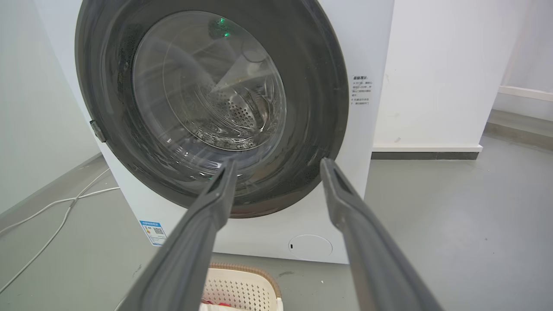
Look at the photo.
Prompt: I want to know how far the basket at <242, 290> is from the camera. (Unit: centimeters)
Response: About 46.8 cm.

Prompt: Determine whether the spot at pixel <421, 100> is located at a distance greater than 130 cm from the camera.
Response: no

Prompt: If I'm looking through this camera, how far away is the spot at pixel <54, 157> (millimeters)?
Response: 1074 mm from the camera.

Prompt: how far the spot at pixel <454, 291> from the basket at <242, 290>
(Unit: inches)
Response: My estimate is 20.2 in.

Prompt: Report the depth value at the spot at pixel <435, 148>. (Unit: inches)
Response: About 39.0 in.

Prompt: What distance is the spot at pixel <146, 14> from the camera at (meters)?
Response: Approximately 0.340 m.

